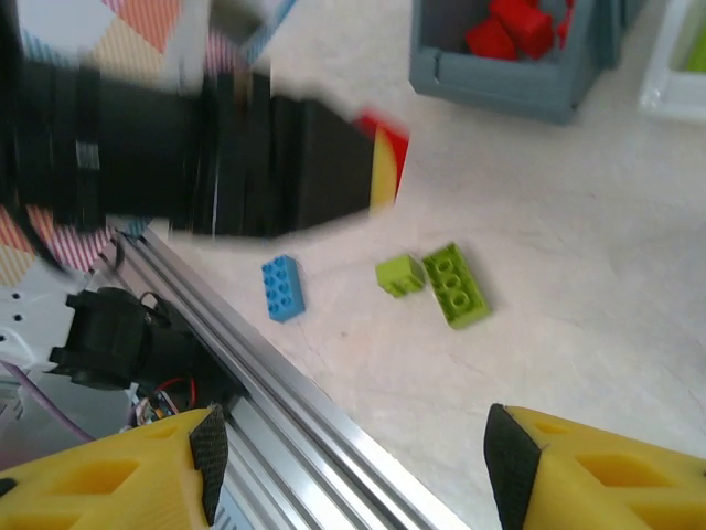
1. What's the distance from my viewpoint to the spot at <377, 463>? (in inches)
I'd estimate 13.5 inches.
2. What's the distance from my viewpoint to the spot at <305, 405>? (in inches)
I'd estimate 15.6 inches.
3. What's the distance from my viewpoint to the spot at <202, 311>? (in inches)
I'd estimate 20.3 inches.
